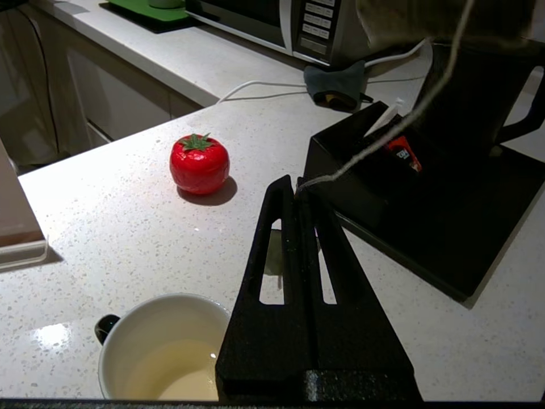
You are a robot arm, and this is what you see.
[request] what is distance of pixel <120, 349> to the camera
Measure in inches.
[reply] 9
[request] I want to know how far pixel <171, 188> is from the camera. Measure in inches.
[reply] 19
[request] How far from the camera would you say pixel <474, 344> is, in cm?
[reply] 37
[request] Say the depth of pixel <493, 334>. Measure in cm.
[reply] 38
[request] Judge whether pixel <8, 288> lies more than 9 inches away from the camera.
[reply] Yes
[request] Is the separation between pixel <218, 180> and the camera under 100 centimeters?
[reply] Yes
